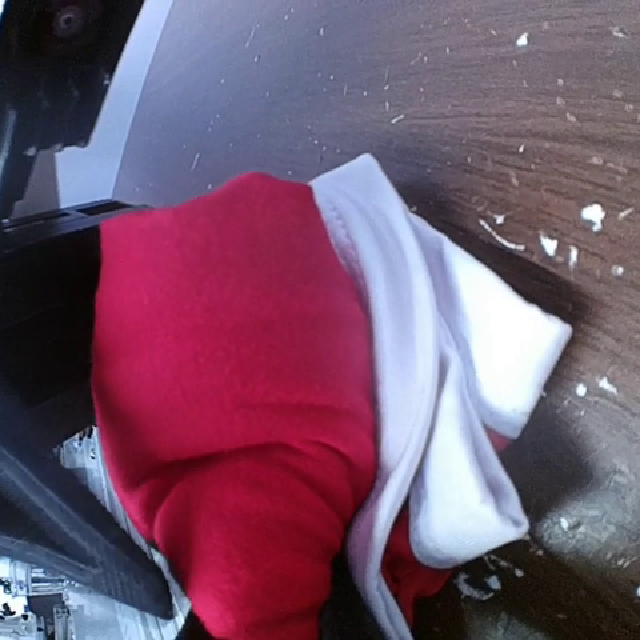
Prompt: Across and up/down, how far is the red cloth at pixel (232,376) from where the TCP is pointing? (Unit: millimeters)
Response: left by 8 millimetres, then up by 49 millimetres

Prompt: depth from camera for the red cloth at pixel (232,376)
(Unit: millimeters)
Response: approximately 73 millimetres

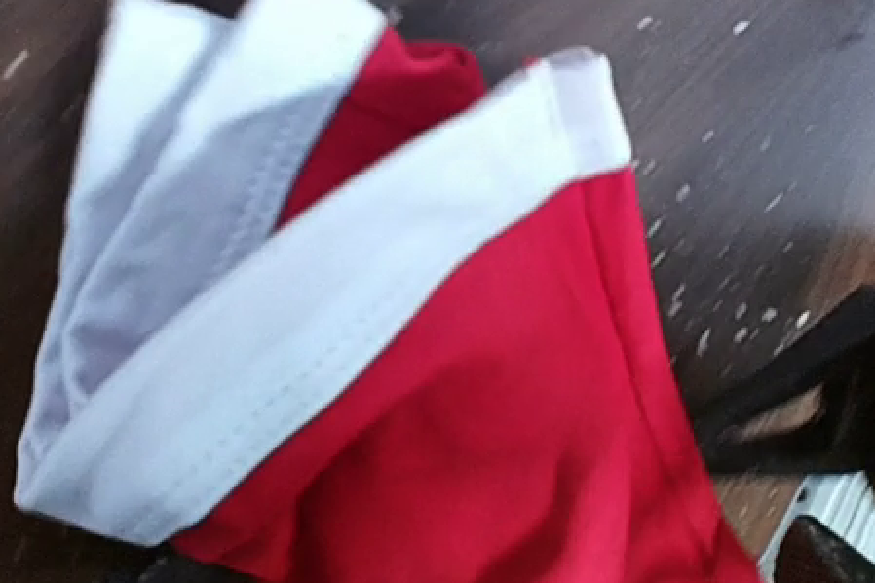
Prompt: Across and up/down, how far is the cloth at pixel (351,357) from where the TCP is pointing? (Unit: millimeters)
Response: left by 23 millimetres, then up by 26 millimetres

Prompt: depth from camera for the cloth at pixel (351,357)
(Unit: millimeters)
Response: approximately 99 millimetres

